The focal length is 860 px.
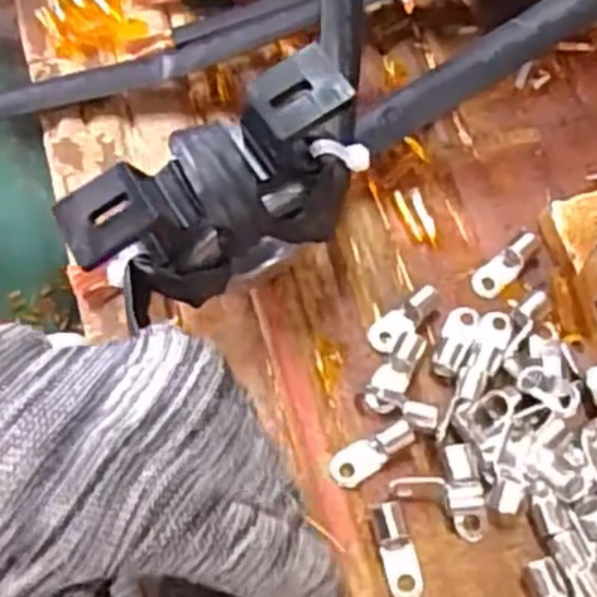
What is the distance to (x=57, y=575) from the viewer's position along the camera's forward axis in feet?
0.669

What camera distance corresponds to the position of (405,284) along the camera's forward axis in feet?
1.133

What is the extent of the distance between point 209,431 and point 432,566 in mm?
119

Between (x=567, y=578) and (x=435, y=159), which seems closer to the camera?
(x=567, y=578)

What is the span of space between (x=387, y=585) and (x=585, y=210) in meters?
0.166

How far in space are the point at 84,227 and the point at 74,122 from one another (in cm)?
13.2

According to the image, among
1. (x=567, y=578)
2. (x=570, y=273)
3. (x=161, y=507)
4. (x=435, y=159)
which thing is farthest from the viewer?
(x=435, y=159)

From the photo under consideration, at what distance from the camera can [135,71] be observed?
14.68 inches

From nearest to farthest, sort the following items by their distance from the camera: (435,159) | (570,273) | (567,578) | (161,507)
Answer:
(161,507), (567,578), (570,273), (435,159)

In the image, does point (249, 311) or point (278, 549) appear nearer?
point (278, 549)

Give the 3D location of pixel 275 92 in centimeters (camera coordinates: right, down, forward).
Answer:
(-0.7, -6.5, 26.9)

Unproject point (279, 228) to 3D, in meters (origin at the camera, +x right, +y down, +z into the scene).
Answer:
(-0.006, -0.024, 0.294)

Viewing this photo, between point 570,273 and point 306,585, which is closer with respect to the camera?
point 306,585

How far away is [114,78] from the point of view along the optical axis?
375 millimetres

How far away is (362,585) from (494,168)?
7.26 inches

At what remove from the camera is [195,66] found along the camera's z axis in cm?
36.8

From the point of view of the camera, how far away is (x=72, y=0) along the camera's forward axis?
400mm

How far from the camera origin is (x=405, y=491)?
0.306 m

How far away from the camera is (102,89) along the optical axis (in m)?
0.377

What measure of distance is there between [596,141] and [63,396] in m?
0.262

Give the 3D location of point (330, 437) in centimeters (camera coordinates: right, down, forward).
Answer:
(1.2, 5.1, 31.7)

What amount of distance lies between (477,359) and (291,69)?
0.417ft

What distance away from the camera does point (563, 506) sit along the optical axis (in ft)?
0.964
